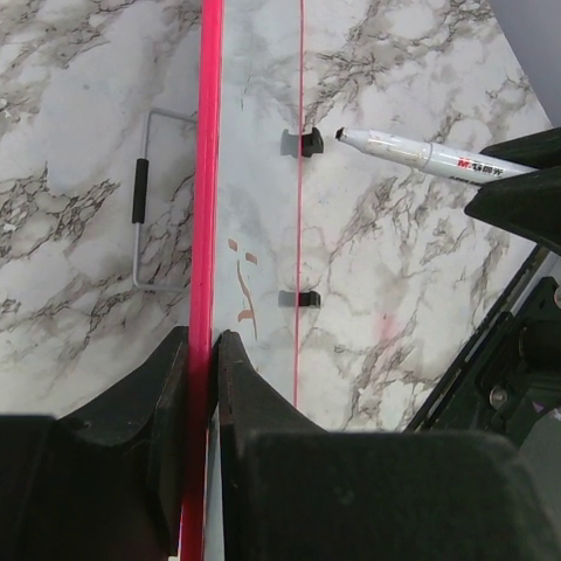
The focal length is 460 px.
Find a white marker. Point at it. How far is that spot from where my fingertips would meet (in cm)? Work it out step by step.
Where the fingertips would meet: pixel (200, 343), depth ≈ 14.9 cm
White marker: pixel (434, 158), depth ≈ 14.7 cm
Ahead = object depth - fingertip depth = 14.7 - 14.9 = -0.2 cm
Right of the fingertips ≈ 7.6 cm
Down from the fingertips ≈ -6.0 cm
Total distance = √(ahead² + right² + down²) = √((-0.2)² + 7.6² + (-6.0)²) = 9.7 cm
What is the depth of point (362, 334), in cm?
47.0
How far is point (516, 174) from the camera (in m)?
0.146
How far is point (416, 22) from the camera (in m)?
0.532
